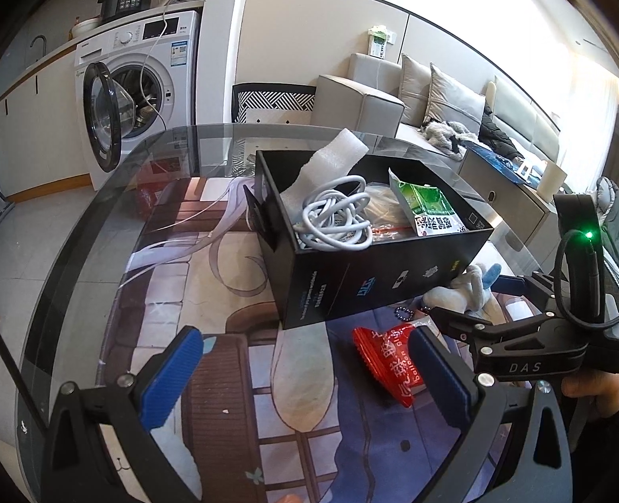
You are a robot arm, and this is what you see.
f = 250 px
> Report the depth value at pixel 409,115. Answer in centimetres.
Approx. 123.6 cm.
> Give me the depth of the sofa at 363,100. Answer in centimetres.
Approx. 76.1 cm.
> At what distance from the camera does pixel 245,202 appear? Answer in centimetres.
Approx. 25.4 cm.
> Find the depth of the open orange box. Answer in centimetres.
Not in frame.
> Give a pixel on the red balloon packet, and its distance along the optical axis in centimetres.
388,362, 12.9 cm
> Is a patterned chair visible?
Yes.
